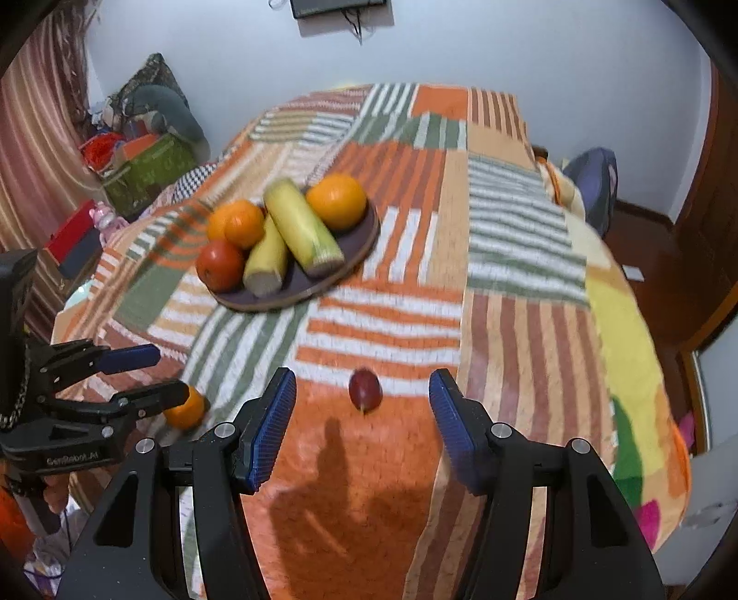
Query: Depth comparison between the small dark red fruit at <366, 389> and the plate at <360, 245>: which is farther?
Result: plate
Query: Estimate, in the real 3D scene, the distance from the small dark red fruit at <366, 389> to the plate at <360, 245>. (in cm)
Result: 13.5
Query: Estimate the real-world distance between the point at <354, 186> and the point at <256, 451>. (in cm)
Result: 25.4
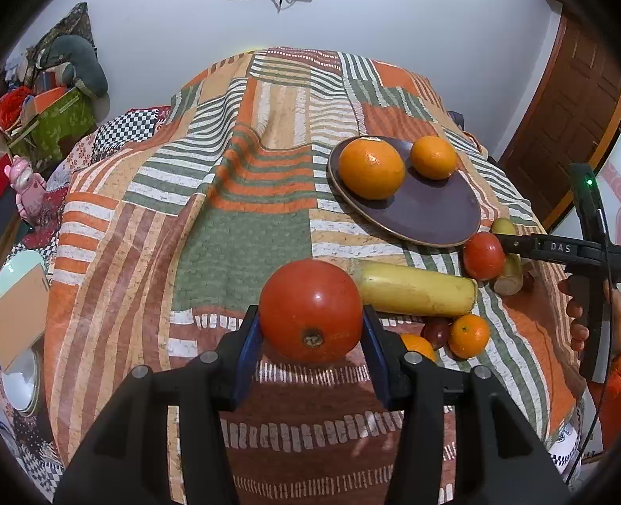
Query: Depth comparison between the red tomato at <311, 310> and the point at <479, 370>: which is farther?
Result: red tomato at <311, 310>
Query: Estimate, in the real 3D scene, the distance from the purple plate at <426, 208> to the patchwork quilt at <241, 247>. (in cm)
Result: 20.3
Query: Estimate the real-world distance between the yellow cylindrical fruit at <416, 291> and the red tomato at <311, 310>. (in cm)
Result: 9.6
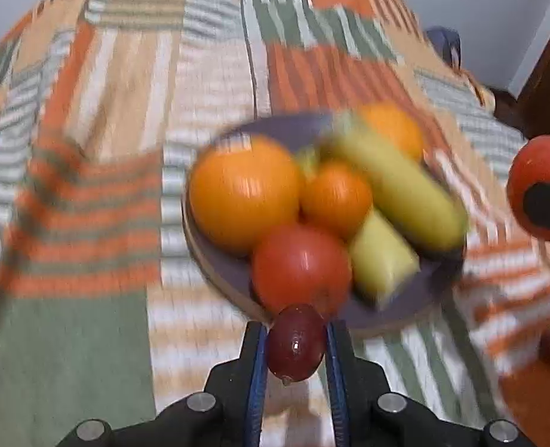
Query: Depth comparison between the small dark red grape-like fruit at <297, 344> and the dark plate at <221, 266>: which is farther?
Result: dark plate
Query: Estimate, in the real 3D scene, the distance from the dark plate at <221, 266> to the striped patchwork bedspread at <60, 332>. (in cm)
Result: 10.0
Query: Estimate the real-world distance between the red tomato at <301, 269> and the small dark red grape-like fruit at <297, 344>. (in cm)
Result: 6.0
